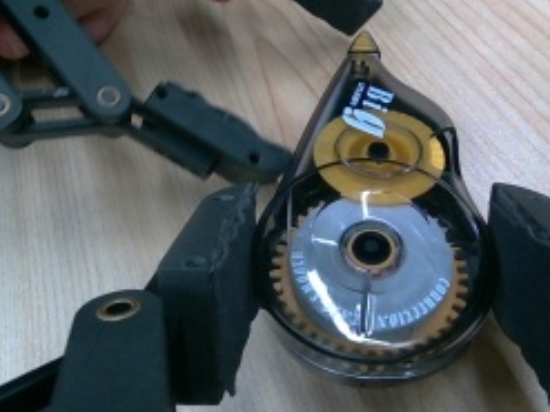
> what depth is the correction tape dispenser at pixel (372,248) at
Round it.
8 centimetres
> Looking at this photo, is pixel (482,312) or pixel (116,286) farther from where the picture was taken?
pixel (116,286)
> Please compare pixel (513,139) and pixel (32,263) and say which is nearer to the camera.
pixel (513,139)
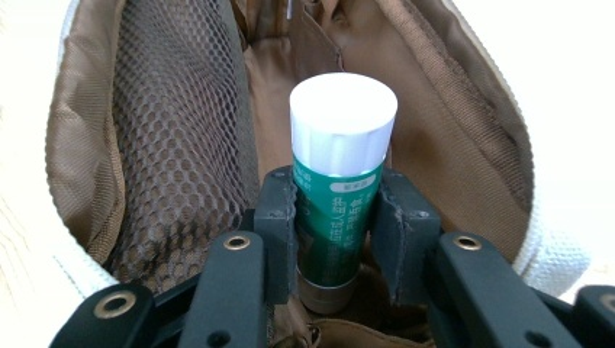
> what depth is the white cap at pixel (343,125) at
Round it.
7 centimetres
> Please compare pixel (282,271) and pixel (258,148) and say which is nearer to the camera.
pixel (282,271)
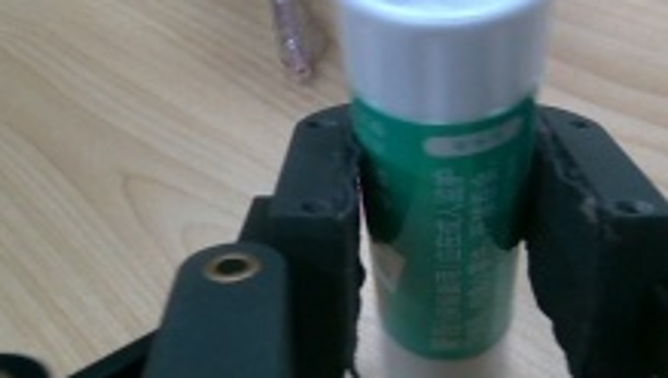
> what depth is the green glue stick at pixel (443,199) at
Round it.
8 centimetres
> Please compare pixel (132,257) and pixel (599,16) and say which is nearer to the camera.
pixel (132,257)
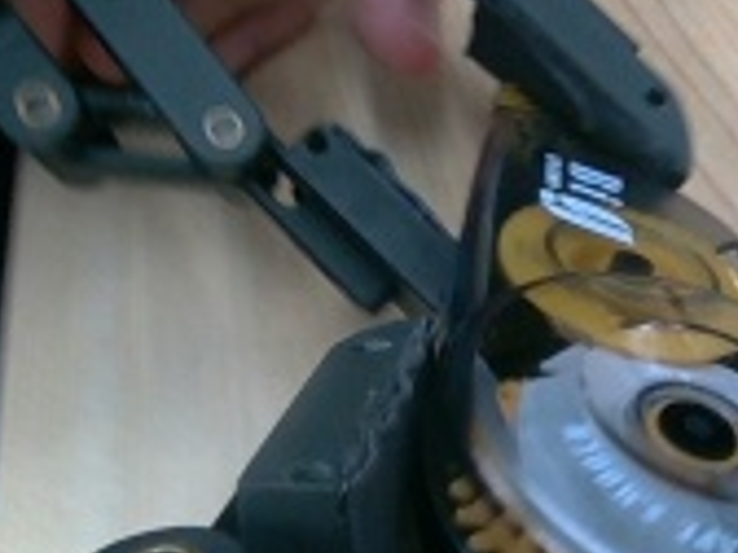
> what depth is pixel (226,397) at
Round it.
17 centimetres
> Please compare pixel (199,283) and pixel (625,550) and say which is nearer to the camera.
pixel (625,550)
